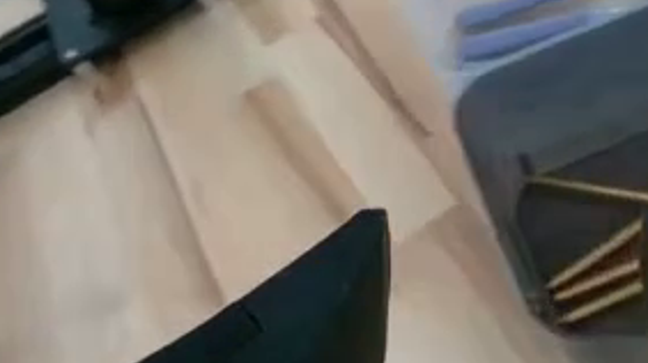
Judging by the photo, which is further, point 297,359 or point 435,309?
point 435,309

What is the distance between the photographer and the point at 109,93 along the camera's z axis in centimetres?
58.6

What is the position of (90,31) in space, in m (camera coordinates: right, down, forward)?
(-0.175, -0.117, 0.601)

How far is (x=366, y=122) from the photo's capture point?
1.529 feet

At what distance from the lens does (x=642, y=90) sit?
0.36 meters

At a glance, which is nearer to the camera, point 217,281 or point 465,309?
point 465,309

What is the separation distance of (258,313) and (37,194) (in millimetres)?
510

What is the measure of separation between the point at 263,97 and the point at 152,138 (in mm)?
81

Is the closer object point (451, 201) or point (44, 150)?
point (451, 201)

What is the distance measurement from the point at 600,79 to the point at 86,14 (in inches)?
16.66

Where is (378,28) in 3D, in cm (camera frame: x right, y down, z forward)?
(3.8, -10.5, 51.0)

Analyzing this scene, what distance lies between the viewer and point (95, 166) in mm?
544

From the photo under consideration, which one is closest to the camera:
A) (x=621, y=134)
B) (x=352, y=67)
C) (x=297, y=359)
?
(x=297, y=359)

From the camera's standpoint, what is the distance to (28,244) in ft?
1.72

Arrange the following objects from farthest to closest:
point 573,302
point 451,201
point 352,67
point 352,67, point 451,201, point 573,302

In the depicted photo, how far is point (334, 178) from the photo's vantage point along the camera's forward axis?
45.1 centimetres

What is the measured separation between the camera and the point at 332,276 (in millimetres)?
83

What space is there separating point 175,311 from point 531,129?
22.2 centimetres

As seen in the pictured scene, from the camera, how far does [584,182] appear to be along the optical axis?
0.38 meters

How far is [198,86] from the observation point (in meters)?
0.55

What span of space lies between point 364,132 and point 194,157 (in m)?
0.12

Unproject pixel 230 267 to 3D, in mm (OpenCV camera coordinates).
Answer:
(-50, 48, 446)

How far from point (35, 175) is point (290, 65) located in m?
0.19
